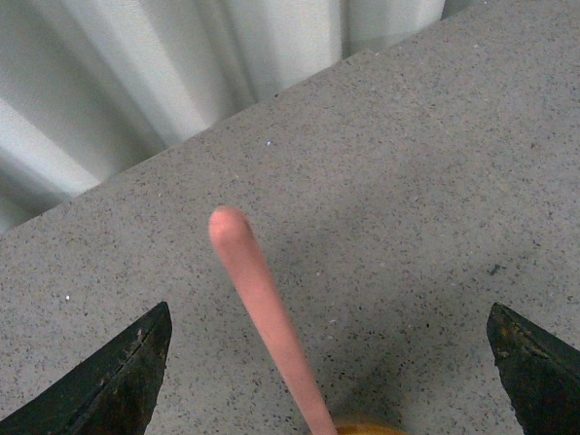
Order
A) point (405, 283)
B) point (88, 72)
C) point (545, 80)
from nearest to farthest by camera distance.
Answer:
point (405, 283), point (88, 72), point (545, 80)

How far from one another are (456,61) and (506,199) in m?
0.142

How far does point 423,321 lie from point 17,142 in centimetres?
32.3

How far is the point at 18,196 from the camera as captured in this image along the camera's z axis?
1.153 feet

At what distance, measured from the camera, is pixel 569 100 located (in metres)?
0.316

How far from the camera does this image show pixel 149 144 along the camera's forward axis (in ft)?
1.256

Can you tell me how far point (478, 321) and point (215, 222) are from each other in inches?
9.40

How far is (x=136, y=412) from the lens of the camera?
0.081 meters

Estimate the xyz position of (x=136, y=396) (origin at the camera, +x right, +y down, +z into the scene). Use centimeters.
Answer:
(-3.2, 3.8, 8.1)

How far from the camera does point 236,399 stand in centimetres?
25.3

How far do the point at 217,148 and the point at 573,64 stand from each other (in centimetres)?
31.5

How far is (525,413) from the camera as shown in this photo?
0.085m

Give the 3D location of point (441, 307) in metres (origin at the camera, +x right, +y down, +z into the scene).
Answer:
(0.102, 0.061, 0.260)

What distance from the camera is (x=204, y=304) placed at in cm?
28.5

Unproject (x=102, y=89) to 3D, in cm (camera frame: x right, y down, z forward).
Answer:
(-15.6, -10.7, 32.3)

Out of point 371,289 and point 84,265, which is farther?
point 84,265

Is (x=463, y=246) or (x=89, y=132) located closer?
(x=463, y=246)

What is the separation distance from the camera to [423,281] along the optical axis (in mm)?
269

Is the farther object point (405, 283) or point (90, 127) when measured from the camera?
point (90, 127)

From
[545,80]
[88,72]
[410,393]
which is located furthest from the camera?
[545,80]

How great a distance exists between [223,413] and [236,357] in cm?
3.6

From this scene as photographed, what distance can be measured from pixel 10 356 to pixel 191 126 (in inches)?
9.29

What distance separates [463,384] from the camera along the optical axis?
0.780 feet
